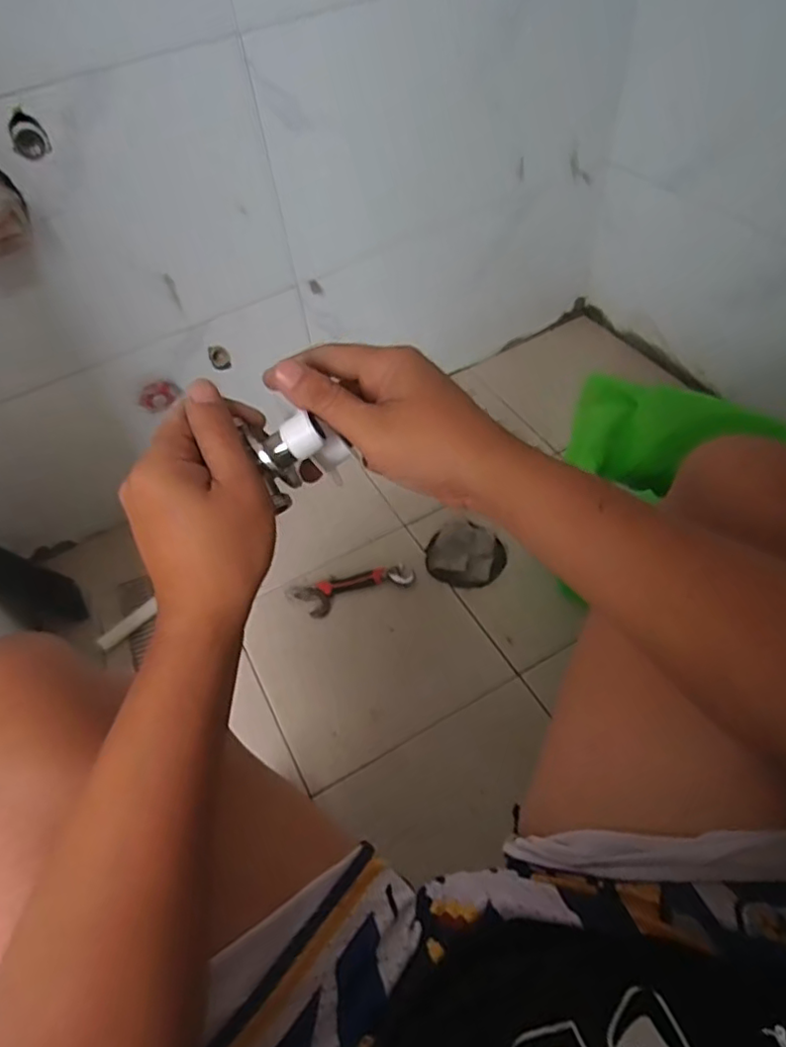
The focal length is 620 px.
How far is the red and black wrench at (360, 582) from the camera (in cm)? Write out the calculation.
Opposite edges: (298, 601), (414, 572)
True size across the line of sight ≈ 17.7 cm
Size in the image = √((414 - 298)² + (601 - 572)²) = 120 px
Distance = focal length · true size / size in the image = 620 · 17.7 / 120 = 91.5 cm
